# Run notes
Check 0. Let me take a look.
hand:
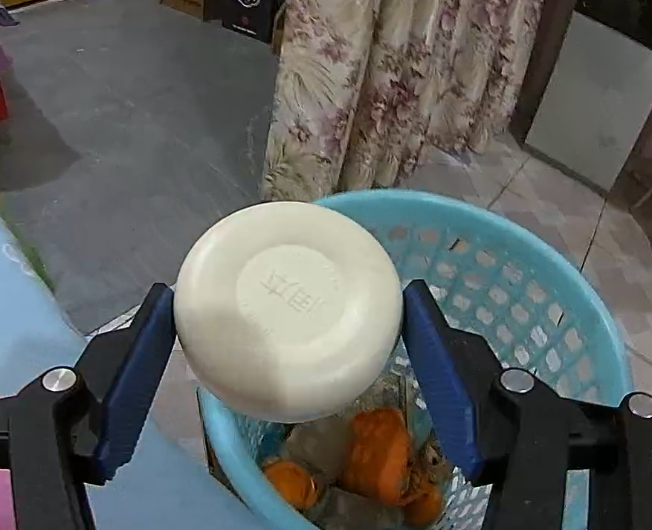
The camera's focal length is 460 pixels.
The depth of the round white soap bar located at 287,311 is 11 cm.
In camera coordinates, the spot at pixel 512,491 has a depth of 6 cm.
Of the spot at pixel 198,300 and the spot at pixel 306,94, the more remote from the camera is the spot at pixel 306,94.
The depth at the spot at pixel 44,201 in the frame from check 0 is 91 cm.
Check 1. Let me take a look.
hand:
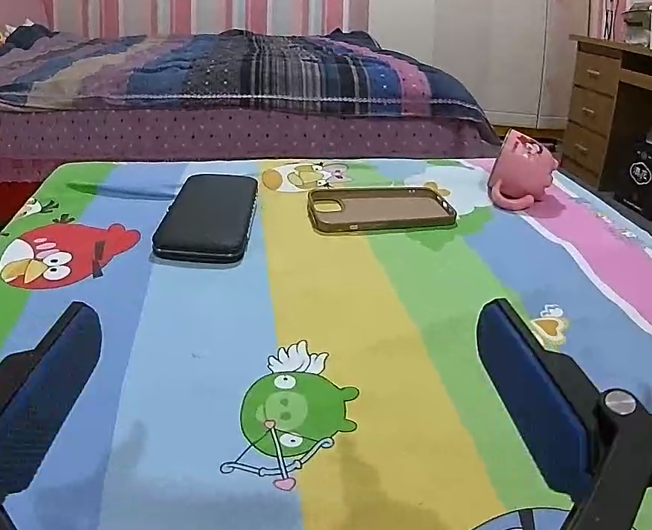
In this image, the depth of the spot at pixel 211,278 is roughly 36 cm.
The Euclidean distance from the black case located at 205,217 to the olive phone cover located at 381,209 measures 18 cm.
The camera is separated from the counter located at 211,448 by 22 cm.
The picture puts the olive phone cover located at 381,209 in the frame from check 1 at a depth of 48 cm.
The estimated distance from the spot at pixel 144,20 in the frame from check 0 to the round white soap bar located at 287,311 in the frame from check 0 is 207 cm.
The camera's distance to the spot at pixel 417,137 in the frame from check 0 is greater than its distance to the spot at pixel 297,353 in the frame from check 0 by 90 cm.
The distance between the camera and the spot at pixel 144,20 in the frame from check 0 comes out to 170 cm.
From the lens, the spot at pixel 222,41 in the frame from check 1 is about 180 cm away.
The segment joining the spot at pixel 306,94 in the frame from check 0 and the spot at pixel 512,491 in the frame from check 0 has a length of 74 cm.
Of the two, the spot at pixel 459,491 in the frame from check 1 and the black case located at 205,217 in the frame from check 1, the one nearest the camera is the spot at pixel 459,491 in the frame from check 1.
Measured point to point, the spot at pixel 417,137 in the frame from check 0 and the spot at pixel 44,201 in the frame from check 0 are 88 cm apart.
